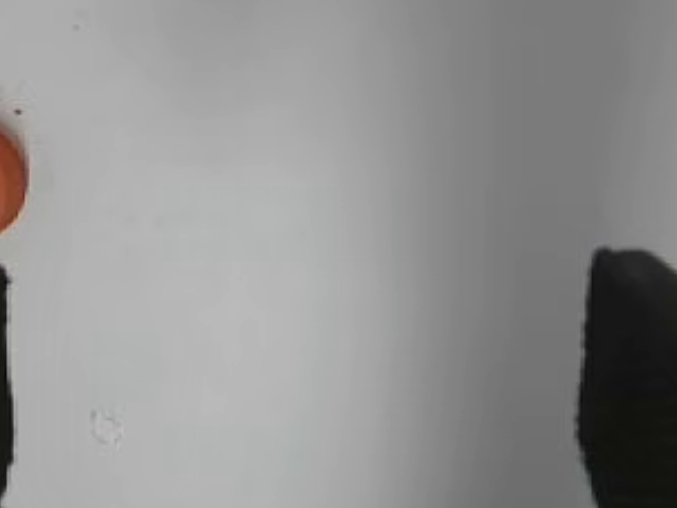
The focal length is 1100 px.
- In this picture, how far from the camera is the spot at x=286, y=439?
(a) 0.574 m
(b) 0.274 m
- b
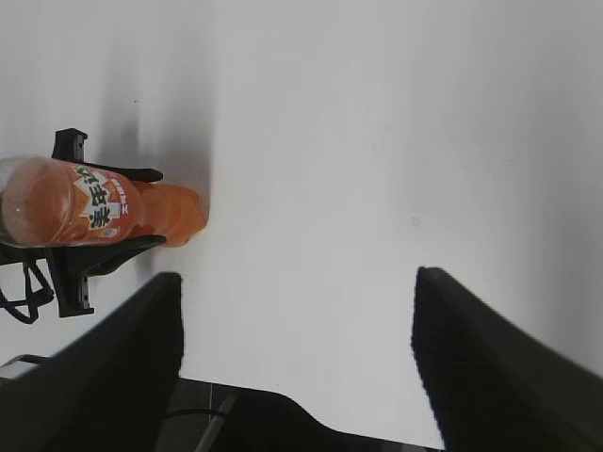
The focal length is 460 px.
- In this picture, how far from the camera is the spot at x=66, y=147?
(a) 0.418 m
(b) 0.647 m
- a
